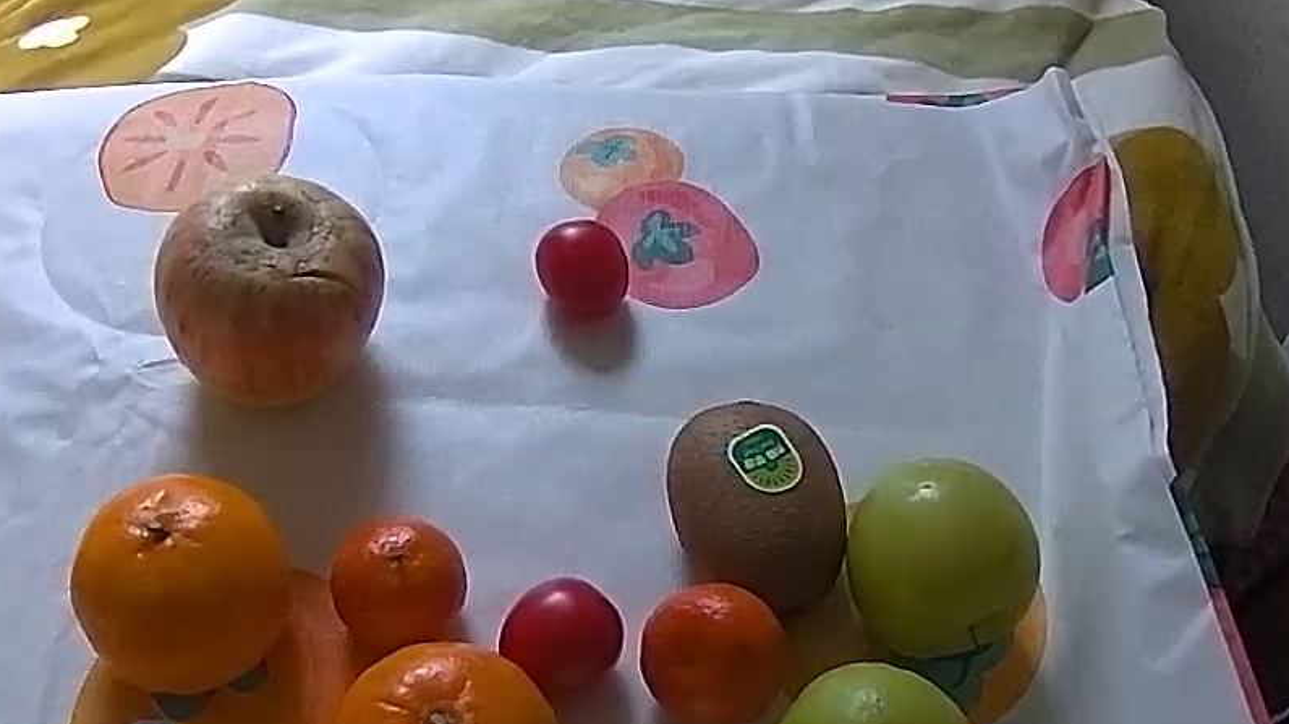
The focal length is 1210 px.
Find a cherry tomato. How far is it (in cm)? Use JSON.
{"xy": [565, 632], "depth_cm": 31.4}
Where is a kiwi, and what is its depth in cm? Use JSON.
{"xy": [755, 480], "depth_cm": 32.7}
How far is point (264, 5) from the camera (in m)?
0.778
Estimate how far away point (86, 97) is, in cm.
48.0
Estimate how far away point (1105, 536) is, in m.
0.313
